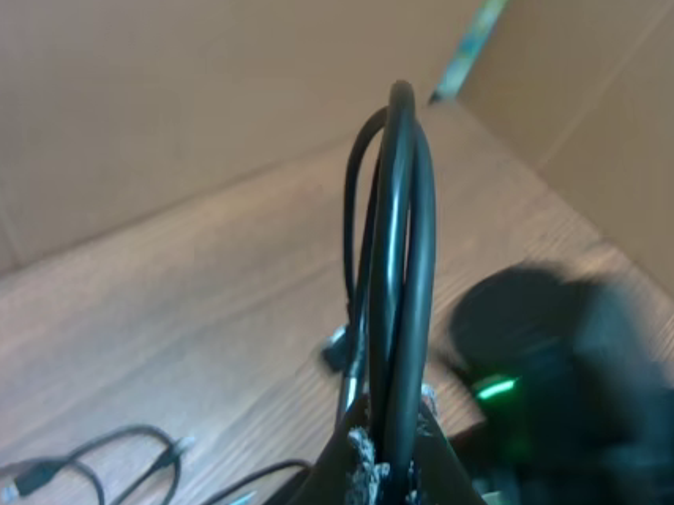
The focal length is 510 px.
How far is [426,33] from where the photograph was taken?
0.741 metres

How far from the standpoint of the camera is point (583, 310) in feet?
0.560

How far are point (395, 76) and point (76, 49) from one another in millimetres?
471

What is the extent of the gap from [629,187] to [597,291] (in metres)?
0.720

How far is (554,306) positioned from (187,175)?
0.540 m

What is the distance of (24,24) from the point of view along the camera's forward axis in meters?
0.392

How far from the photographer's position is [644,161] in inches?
29.13

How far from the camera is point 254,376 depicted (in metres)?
0.565

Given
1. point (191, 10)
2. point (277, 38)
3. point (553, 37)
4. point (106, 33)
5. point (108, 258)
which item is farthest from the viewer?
point (553, 37)

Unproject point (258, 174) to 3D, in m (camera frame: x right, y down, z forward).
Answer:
(-0.107, -0.109, 0.730)

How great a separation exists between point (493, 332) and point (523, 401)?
0.027m

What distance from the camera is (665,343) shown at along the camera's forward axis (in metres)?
0.738

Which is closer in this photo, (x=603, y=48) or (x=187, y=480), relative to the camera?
(x=187, y=480)

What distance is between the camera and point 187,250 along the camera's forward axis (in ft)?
2.079

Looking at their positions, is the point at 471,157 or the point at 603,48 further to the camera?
the point at 471,157

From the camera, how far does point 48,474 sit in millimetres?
474

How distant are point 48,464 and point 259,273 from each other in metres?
0.275

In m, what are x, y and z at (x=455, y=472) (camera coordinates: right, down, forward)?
(0.015, 0.028, 0.064)

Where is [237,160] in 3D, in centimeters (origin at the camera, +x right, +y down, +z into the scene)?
(-12.6, -12.0, 68.1)

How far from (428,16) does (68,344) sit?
60.5cm

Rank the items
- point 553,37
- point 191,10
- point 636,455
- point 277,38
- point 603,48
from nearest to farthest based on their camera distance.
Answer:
1. point 636,455
2. point 191,10
3. point 277,38
4. point 603,48
5. point 553,37

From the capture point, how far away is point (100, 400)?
1.700 ft

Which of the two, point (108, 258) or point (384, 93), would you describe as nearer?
point (108, 258)
